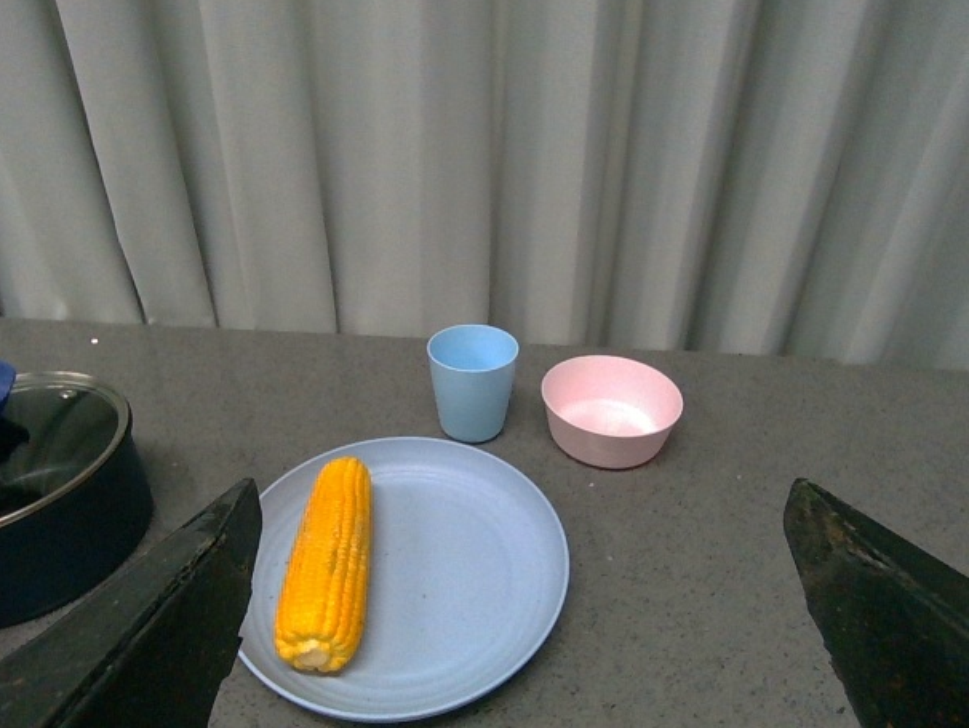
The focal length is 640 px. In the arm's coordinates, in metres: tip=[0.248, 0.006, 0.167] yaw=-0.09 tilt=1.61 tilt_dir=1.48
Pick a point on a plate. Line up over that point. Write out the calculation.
Plate: pixel (469, 544)
Going straight down, the gripper lands: below the picture
Error right in the picture ≈ -0.006 m
Error up in the picture ≈ 0.260 m
Picture right, in the arm's axes = (cos(yaw), sin(yaw)) = (cos(-0.09), sin(-0.09)) = (0.996, -0.090)
Picture up, in the arm's axes = (-sin(yaw), cos(yaw)) = (0.090, 0.996)
Move = error right × picture right + error up × picture up = -0.006 × (0.996, -0.090) + 0.260 × (0.090, 0.996) = (0.017, 0.260) m
Goal = tip + move = (0.248, 0.006) + (0.017, 0.260) = (0.265, 0.266) m
Length of the move = √(0.017² + 0.260²) = 0.261 m
Lined up before moving (within 0.02 m)? 0.261 ≥ 0.02, so no
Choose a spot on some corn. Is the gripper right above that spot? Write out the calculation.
Corn: pixel (320, 612)
Going straight down, the gripper lands: below the picture
Error right in the picture ≈ -0.091 m
Error up in the picture ≈ 0.170 m
Picture right, in the arm's axes = (cos(yaw), sin(yaw)) = (cos(-0.09), sin(-0.09)) = (0.996, -0.090)
Picture up, in the arm's axes = (-sin(yaw), cos(yaw)) = (0.090, 0.996)
Move = error right × picture right + error up × picture up = -0.091 × (0.996, -0.090) + 0.170 × (0.090, 0.996) = (-0.075, 0.178) m
Goal = tip + move = (0.248, 0.006) + (-0.075, 0.178) = (0.173, 0.184) m
Length of the move = √((-0.075)² + 0.178²) = 0.193 m
Lined up (within 0.02 m)? 0.193 ≥ 0.02, so no
